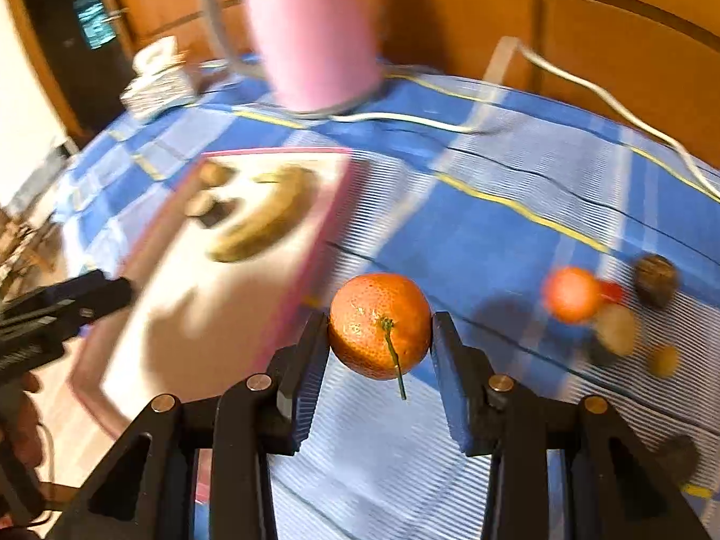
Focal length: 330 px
Adding atmospheric haze in post, where far objects fade toward gray, which of the banana at (280, 212) or the orange at (366, 301) would keep more of its original color?

the orange

If the items were listed from top to bottom as they appear in the image, would the banana at (280, 212) come after the orange at (366, 301)?

no

Suppose a lens blur is added that grows stronger with distance from the camera. Which of the pink kettle at (310, 32) or the orange at (366, 301) would be more blurred?

the pink kettle

